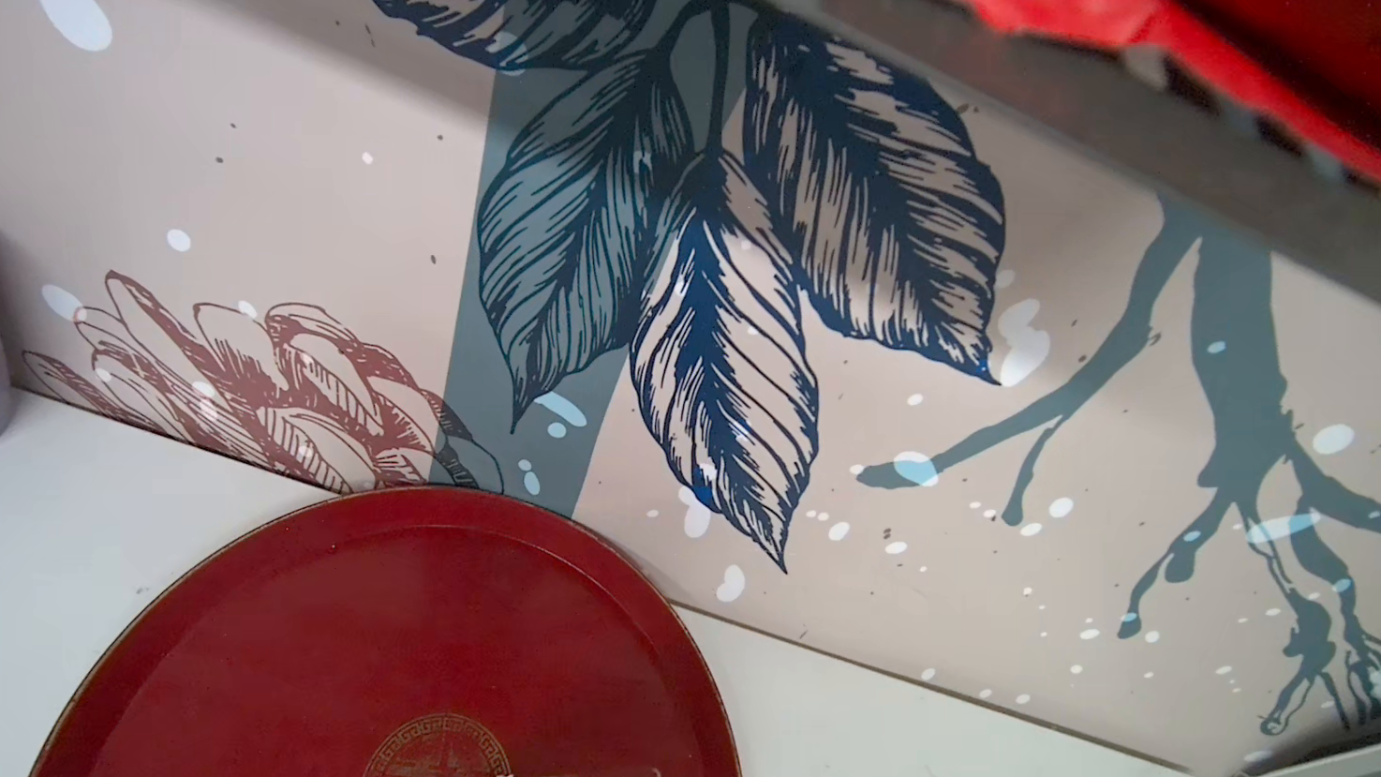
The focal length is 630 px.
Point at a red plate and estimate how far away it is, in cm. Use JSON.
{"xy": [422, 641], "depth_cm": 33.9}
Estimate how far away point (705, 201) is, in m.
0.255
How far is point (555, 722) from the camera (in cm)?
33.9
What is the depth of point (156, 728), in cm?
27.9
